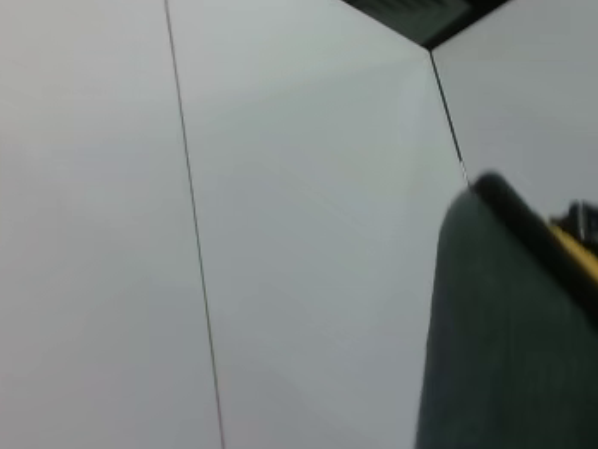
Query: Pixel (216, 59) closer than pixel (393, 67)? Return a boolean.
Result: true
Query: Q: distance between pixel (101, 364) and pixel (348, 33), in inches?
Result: approx. 19.5 in
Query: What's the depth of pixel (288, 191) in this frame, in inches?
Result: approx. 32.1 in
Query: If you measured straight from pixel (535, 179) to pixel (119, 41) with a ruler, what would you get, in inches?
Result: approx. 16.8 in
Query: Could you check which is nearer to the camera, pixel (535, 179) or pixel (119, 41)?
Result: pixel (119, 41)
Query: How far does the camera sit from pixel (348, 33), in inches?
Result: approx. 39.4 in
